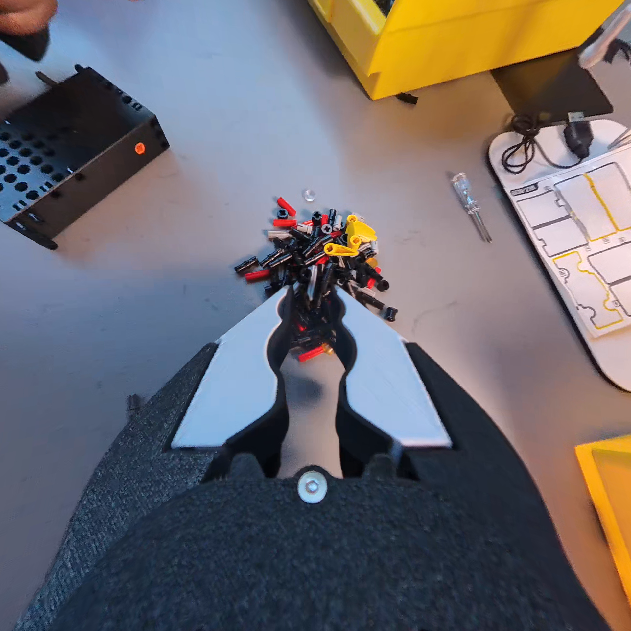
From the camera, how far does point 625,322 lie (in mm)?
186

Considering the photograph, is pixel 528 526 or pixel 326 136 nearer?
pixel 528 526

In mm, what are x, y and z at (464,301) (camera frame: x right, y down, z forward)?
(106, -10, 188)

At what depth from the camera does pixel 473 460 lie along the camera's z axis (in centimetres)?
6.0

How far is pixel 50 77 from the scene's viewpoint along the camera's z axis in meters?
0.194

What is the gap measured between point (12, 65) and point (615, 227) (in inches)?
18.36

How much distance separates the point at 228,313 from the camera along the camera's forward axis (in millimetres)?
166

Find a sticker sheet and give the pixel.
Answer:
[580,239]

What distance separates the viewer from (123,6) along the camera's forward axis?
22.1 cm

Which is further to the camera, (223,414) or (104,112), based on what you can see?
(104,112)

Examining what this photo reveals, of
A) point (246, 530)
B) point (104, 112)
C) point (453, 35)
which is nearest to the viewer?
point (246, 530)

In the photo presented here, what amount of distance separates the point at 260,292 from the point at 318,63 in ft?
0.714

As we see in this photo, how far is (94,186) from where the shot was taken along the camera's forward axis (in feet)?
0.541

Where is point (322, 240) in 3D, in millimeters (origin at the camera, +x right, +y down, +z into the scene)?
(4, -49, 174)

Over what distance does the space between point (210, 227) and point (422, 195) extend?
0.162 meters

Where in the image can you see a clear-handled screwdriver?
[469,204]

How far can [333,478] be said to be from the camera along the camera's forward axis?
53 millimetres

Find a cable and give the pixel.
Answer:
(525, 143)

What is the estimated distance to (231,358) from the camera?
0.088m

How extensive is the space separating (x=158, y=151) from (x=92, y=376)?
0.154 m
